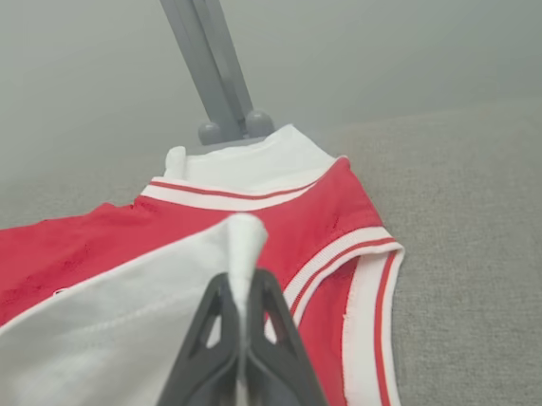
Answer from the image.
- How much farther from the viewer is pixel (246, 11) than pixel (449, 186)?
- 32.0cm
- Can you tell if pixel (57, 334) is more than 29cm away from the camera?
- No
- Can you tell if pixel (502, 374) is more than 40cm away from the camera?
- No
